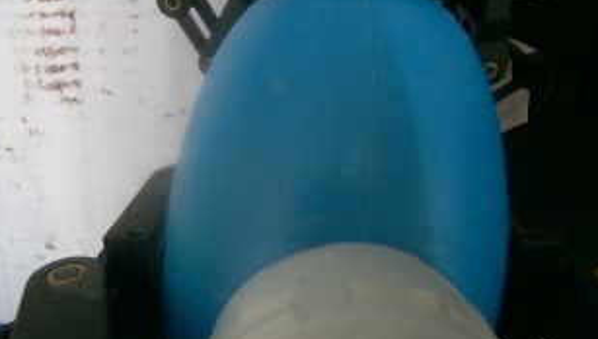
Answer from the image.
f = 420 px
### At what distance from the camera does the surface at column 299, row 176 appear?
6.8 centimetres.

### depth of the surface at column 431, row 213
6.8 centimetres.

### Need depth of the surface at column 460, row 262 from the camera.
6.9 centimetres.

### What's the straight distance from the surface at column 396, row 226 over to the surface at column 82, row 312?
4.8 centimetres.

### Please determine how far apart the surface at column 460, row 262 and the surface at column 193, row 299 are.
4.4 centimetres.

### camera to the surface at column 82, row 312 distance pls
5.8 centimetres.

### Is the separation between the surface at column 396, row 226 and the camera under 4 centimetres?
Nope.

